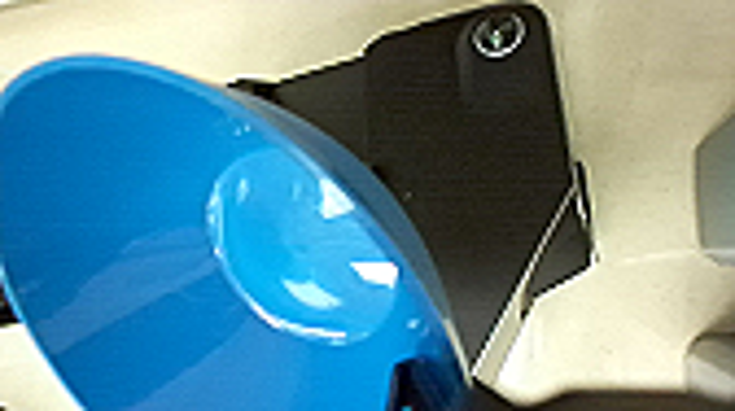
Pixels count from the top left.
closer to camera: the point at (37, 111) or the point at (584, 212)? point at (37, 111)
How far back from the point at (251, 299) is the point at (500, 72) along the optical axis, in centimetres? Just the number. 24.7
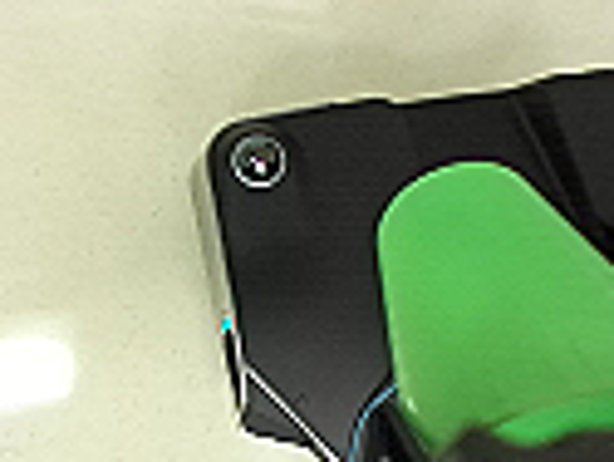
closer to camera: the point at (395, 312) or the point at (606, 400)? point at (606, 400)
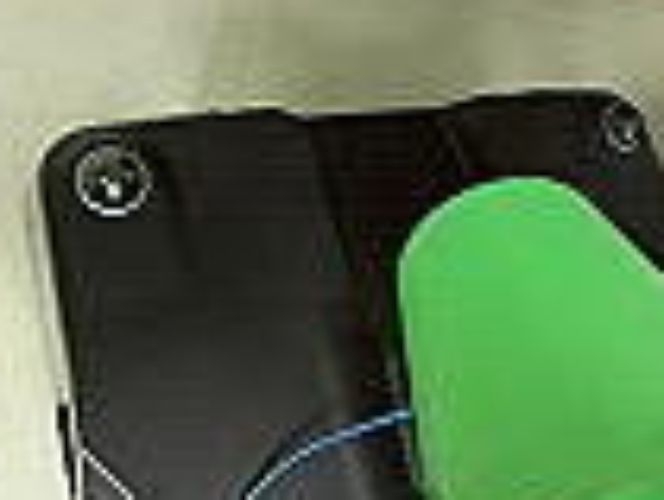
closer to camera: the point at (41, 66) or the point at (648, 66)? point at (41, 66)
